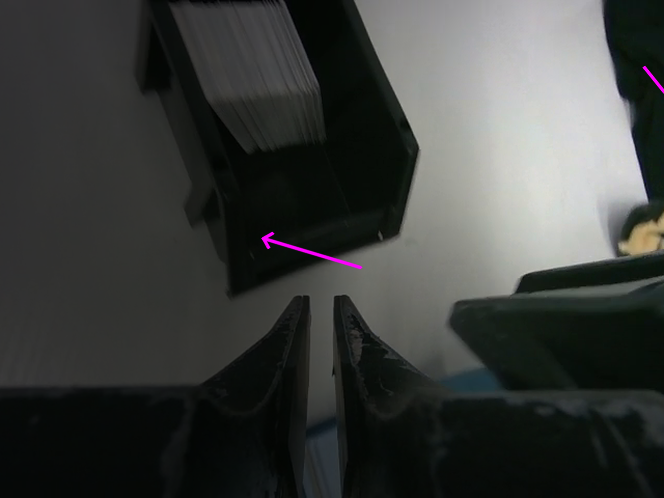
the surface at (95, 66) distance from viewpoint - 267 mm
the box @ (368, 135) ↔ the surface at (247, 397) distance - 228 mm
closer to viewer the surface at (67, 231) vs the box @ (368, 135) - the surface at (67, 231)
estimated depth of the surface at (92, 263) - 240 mm
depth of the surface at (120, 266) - 245 mm
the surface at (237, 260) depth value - 231 mm
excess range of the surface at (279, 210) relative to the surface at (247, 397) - 226 mm
